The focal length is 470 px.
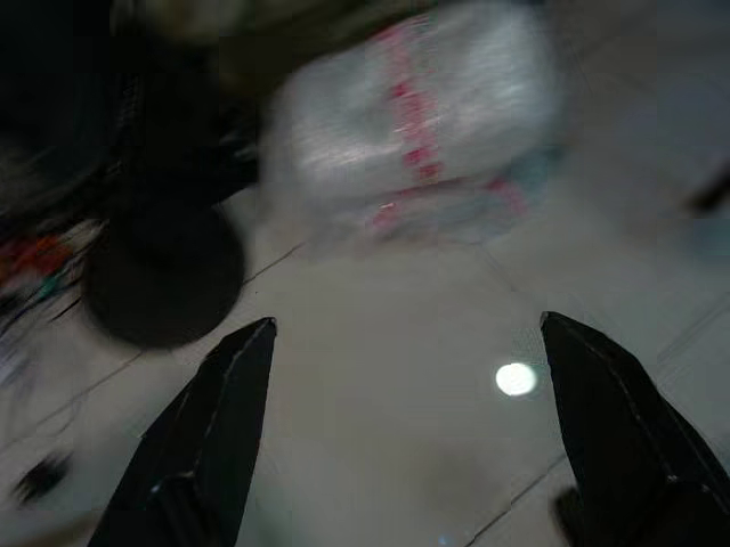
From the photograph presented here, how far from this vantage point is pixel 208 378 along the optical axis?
0.282 feet

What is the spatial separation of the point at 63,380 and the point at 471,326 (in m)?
0.75

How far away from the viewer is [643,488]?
71mm

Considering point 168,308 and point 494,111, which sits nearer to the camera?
point 494,111

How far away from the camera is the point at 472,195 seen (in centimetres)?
84.8

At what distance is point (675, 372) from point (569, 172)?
0.43m

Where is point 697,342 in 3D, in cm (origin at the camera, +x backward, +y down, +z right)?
(-81.6, 11.9, 56.8)

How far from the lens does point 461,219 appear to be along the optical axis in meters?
0.88

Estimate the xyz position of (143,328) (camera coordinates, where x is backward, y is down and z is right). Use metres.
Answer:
(-0.857, 0.101, -0.417)

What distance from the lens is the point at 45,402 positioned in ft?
2.75

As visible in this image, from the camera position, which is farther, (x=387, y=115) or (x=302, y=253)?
(x=302, y=253)

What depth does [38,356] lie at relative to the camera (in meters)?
0.87

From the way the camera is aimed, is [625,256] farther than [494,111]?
Yes

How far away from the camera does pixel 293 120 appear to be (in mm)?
767

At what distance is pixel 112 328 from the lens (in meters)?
0.86

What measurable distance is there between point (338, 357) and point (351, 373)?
0.04m

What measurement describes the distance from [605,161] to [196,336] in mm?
890

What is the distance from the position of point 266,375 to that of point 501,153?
71.7cm

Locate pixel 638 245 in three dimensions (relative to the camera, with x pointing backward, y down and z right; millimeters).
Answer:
(-899, -54, 513)

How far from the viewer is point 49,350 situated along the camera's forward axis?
87.7cm

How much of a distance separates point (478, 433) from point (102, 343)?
69.9 cm
